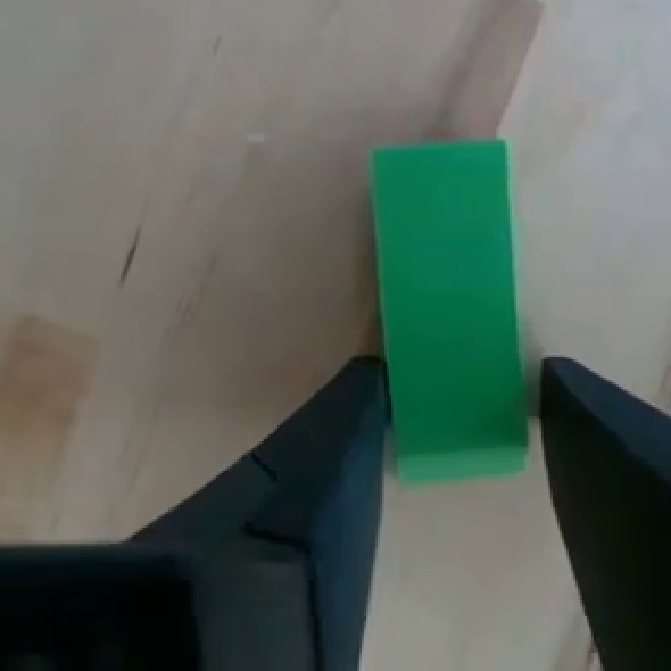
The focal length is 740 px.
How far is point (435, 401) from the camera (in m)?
0.085
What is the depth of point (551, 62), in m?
0.084
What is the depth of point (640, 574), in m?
0.072
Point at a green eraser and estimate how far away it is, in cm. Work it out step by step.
Location: (440, 183)
Endpoints: (437, 143), (463, 477)
Apparent size = sqrt((463 - 437)^2 + (477 - 143)^2) = 335 px
Physical size: about 3.9 cm
Depth = focal length * physical size / apparent size = 740 * 3.9 / 335 = 8.6 cm
